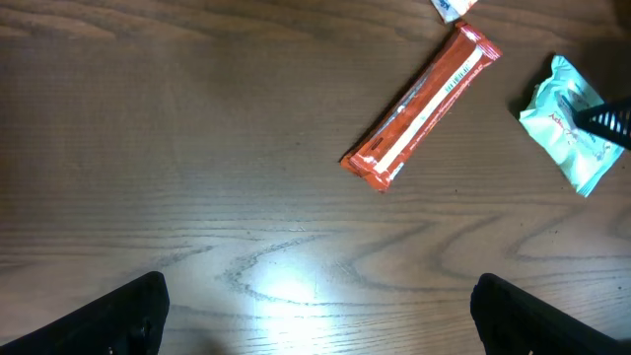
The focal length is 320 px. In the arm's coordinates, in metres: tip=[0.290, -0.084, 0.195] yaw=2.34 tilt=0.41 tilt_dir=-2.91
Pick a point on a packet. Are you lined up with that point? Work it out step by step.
Packet: at (584, 153)
Going straight down, the gripper lands at: (268, 191)
Offset right in the image ~ 0.337 m
Offset up in the image ~ 0.036 m
Image right, in the arm's axes = (cos(yaw), sin(yaw)) = (cos(2.34), sin(2.34)) = (-0.696, 0.718)
Image up, in the arm's axes = (-sin(yaw), cos(yaw)) = (-0.718, -0.696)
Move = offset right * image right + offset up * image up = 0.337 * (-0.696, 0.718) + 0.036 * (-0.718, -0.696) = (-0.260, 0.217) m
Target = tip + move = (0.290, -0.084) + (-0.260, 0.217) = (0.030, 0.133) m
Length of the move = sqrt((-0.260)**2 + 0.217**2) = 0.339 m
Lined up (within 0.02 m)? 0.339 >= 0.02, so no
